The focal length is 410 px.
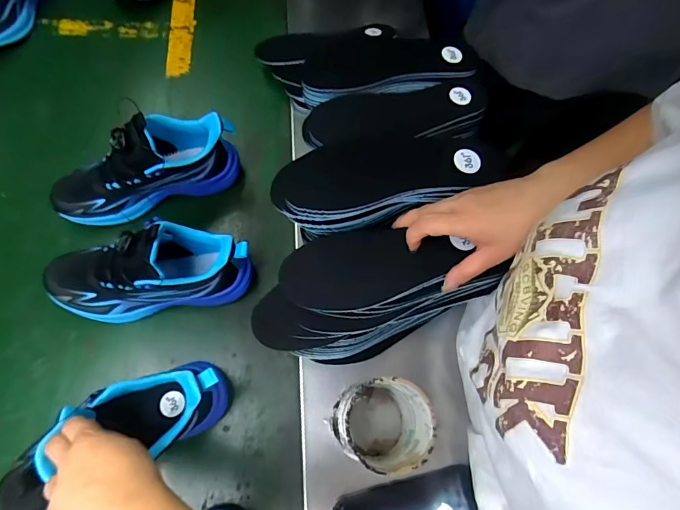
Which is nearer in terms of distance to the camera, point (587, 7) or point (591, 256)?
point (591, 256)

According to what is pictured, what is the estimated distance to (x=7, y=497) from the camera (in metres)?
0.40

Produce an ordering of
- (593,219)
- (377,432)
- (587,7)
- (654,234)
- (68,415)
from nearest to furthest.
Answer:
1. (654,234)
2. (593,219)
3. (68,415)
4. (377,432)
5. (587,7)

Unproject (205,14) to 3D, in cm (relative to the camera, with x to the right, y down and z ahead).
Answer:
(-26.1, -46.9, 80.5)

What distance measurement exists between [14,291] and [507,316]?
0.56m

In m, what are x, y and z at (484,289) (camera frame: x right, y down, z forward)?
(0.158, 0.038, 0.449)

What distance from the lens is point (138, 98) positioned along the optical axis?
2.170 ft

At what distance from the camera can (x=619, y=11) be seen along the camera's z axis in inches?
22.88

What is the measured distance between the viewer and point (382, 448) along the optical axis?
0.46 m

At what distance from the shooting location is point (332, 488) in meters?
0.56

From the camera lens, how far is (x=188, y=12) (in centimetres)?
72.5

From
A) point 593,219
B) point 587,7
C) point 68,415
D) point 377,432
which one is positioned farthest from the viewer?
point 587,7

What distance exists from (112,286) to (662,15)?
813 mm

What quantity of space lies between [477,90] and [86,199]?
0.51 meters

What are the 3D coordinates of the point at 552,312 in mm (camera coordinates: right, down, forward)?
(128, 34, 248)

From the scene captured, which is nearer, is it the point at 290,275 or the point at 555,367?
the point at 555,367

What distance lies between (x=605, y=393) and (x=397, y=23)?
1.33 meters

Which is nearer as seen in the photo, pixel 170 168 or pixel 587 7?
pixel 170 168

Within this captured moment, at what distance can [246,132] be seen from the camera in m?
0.62

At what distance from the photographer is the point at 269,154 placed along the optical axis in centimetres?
62.9

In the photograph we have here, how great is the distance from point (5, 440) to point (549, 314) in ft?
1.87

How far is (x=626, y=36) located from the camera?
616mm

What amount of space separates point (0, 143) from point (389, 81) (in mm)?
560
